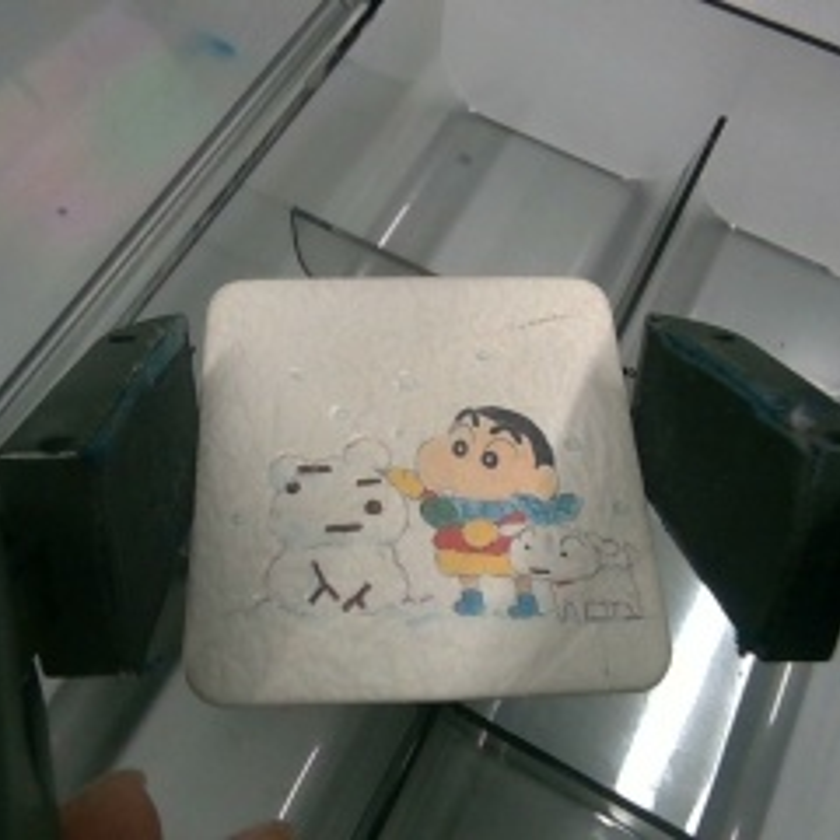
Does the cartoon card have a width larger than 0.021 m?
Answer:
Yes.
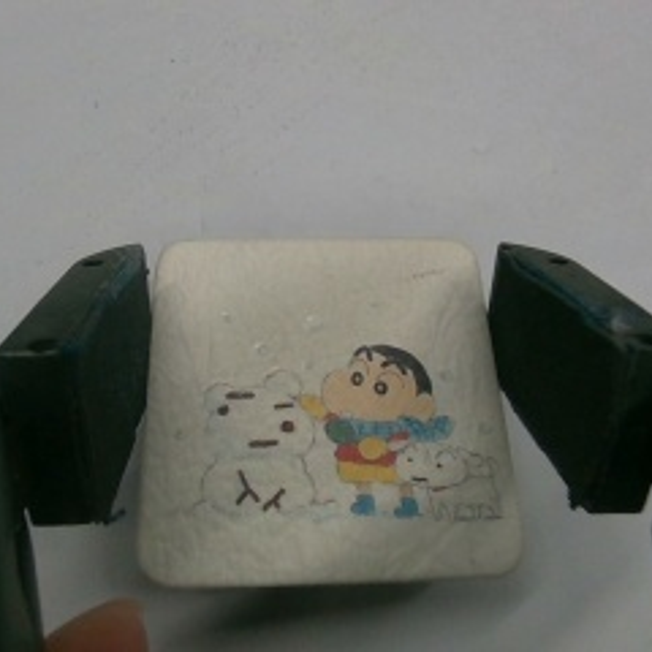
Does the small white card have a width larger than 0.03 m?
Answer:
Yes.
